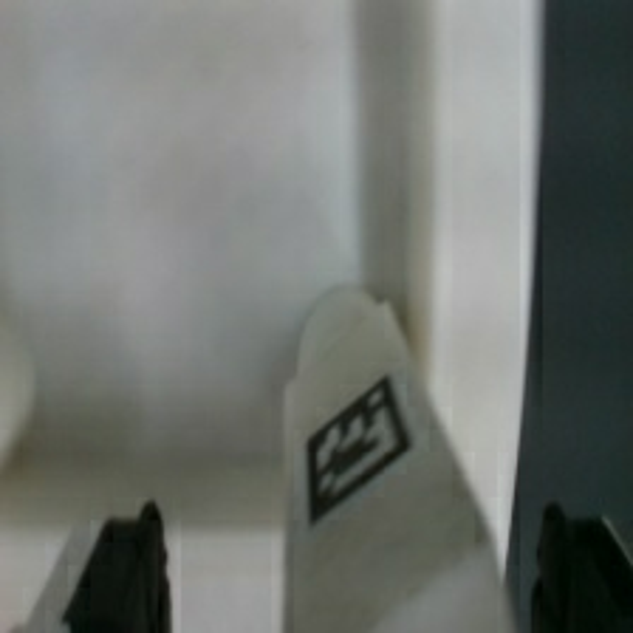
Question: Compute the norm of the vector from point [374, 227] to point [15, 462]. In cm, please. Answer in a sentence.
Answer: That's roughly 12.3 cm.

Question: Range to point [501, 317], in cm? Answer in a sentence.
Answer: It's 12.2 cm away.

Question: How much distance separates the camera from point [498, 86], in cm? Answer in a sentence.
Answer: Its depth is about 11.3 cm.

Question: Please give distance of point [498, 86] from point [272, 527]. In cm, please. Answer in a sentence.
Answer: It's about 9.1 cm.

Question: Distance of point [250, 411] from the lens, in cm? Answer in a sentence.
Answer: Its depth is about 14.8 cm.

